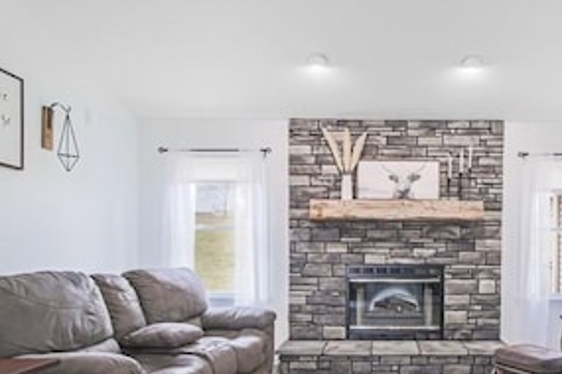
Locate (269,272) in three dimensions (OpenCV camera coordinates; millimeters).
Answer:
(-88, 839, 5547)

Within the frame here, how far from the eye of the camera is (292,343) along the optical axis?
5.23m

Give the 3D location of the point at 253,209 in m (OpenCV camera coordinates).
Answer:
(-0.23, 0.24, 5.63)

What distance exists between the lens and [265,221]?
221 inches

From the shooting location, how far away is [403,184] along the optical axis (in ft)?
17.8

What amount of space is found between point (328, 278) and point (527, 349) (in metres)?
2.25

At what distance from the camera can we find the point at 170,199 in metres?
5.79

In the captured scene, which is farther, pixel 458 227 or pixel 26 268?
pixel 458 227

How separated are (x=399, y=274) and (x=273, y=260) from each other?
4.05ft

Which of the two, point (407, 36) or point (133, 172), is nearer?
point (407, 36)

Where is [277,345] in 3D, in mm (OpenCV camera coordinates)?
(-24, 1528, 5421)

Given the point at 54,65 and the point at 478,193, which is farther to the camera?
the point at 478,193

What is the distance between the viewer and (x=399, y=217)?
5.25m

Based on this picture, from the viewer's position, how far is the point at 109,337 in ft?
11.9

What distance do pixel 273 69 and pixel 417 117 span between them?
4.90 feet

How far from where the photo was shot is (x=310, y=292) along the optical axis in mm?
5521

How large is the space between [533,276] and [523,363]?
189 cm

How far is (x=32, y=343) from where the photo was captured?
301 cm

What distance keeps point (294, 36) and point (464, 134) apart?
2032 millimetres

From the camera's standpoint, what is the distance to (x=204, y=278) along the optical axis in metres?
5.78

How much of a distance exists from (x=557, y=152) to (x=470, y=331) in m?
1.95
